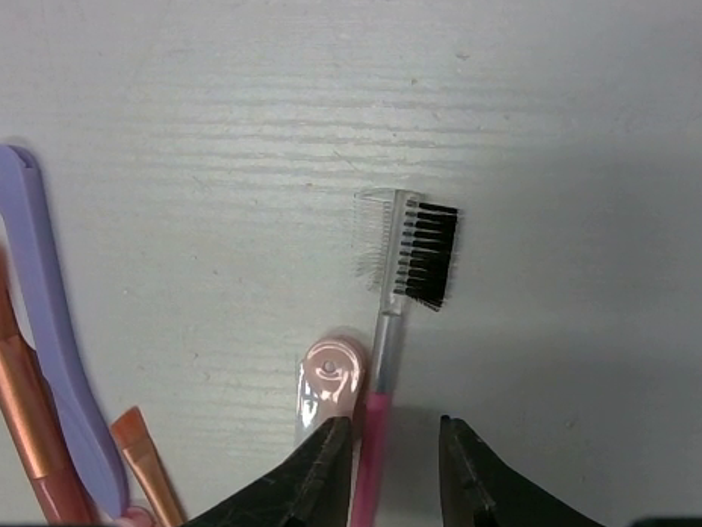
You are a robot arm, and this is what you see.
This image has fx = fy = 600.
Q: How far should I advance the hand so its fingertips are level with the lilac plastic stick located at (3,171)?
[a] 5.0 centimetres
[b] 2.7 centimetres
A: [a]
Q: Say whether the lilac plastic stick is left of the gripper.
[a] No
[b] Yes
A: [b]
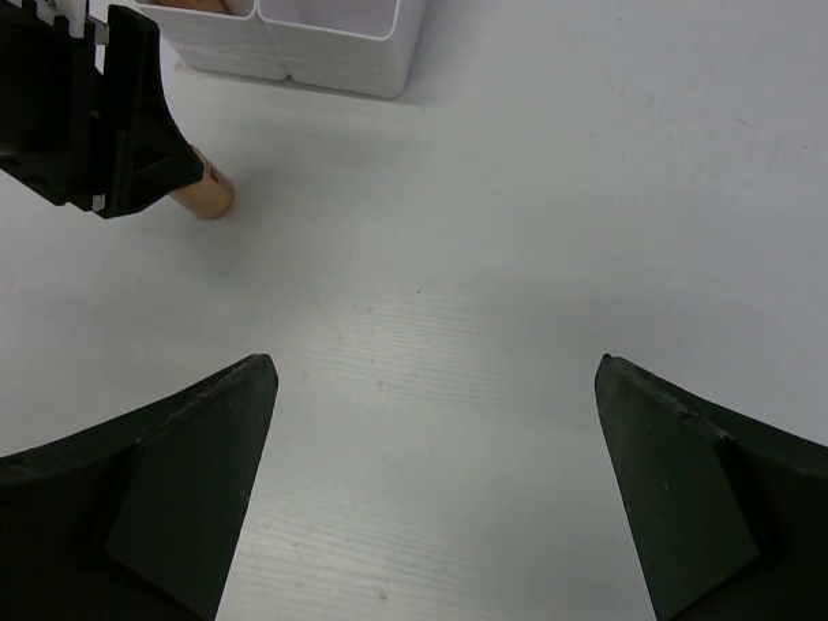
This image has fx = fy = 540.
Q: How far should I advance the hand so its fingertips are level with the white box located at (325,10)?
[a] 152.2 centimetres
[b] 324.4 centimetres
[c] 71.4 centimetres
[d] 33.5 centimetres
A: [d]
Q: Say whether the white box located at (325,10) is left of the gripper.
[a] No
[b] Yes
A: [b]
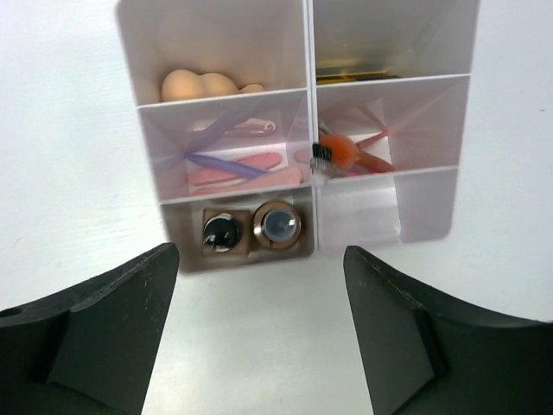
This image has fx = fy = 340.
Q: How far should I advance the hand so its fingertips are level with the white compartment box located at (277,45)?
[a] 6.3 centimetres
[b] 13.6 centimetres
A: [b]
